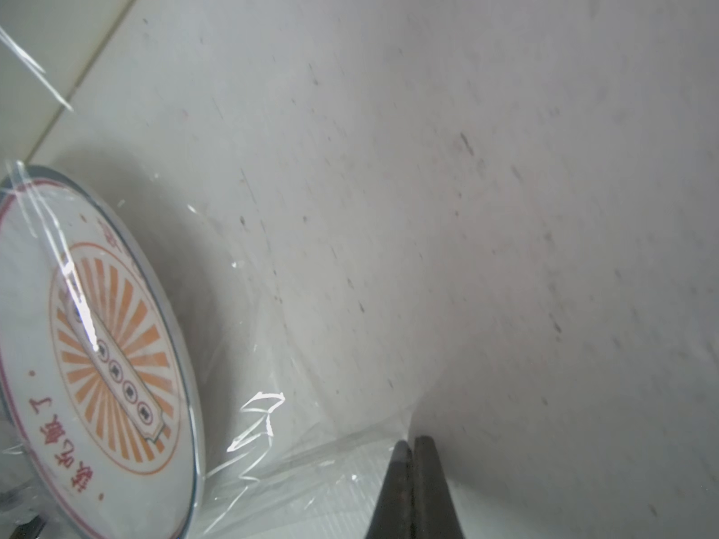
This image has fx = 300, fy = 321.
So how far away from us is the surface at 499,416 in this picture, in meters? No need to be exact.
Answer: about 0.08 metres
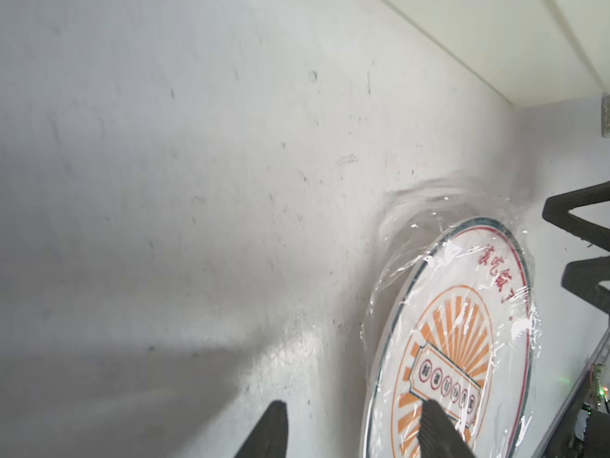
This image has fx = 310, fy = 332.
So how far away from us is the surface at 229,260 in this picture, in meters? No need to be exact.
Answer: about 0.10 metres
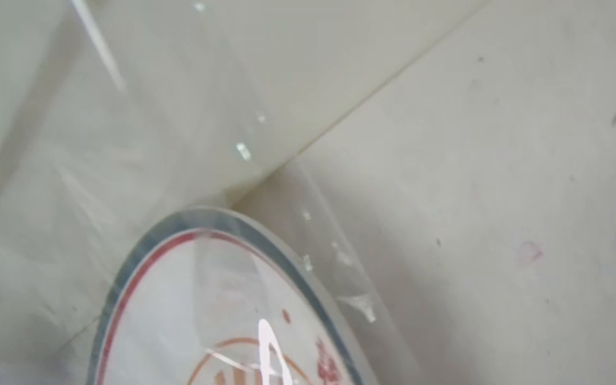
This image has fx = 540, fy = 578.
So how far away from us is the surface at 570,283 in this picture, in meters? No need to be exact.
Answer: about 0.08 metres
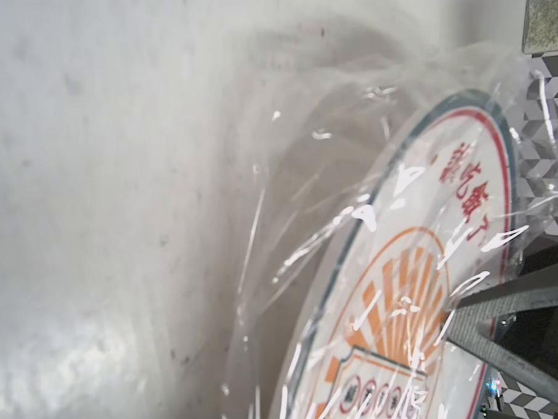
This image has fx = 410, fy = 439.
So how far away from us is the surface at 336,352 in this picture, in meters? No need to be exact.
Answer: about 0.11 metres
